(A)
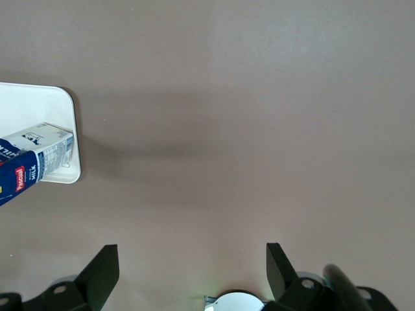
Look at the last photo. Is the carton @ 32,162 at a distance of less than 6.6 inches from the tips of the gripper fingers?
No.
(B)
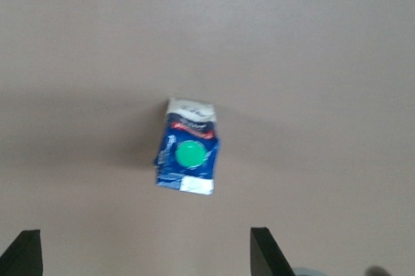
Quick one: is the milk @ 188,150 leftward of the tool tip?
No.
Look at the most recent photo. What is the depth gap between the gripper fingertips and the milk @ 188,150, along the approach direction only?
10.5 inches.
